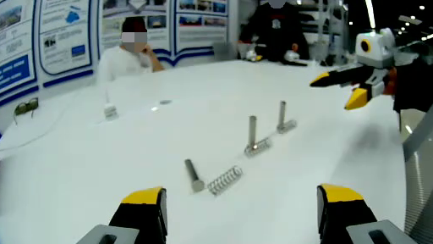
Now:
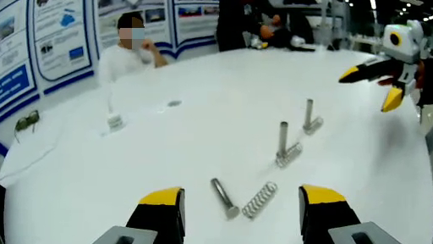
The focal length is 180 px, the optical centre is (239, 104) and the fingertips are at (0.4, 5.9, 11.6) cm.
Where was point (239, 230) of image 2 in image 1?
[203, 202]
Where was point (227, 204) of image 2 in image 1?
[194, 179]
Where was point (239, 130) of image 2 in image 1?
[218, 126]
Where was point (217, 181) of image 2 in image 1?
[190, 162]
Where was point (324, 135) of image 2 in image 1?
[296, 135]
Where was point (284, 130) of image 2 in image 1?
[253, 124]
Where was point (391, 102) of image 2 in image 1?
[354, 101]
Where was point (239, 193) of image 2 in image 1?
[207, 172]
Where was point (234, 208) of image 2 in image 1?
[199, 182]
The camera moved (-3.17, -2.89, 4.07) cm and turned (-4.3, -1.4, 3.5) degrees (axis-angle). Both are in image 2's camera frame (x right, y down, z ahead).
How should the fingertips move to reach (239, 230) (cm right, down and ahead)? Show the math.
Match in image 1: (203, 202)
Lens distortion: too large to triangulate
Depth by eye ≈ 15.6 cm
Right of the camera ≈ 0.1 cm
Down from the camera ≈ 13.2 cm
From the fingertips = (right, down, depth) - fingertips = (0.1, 13.2, 15.6) - (0.4, 5.9, 11.6) = (-0.3, 7.3, 4.0) cm
Would closing now pinch that exact spot? no
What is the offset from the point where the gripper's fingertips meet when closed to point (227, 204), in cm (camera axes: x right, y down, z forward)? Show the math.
Match in image 1: (194, 179)
Lens distortion: too large to triangulate
Depth by eye ≈ 17.8 cm
Right of the camera ≈ -1.2 cm
Down from the camera ≈ 11.1 cm
From the fingertips = (right, down, depth) - fingertips = (-1.2, 11.1, 17.8) - (0.4, 5.9, 11.6) = (-1.6, 5.2, 6.2) cm
Would closing now pinch that exact spot? no
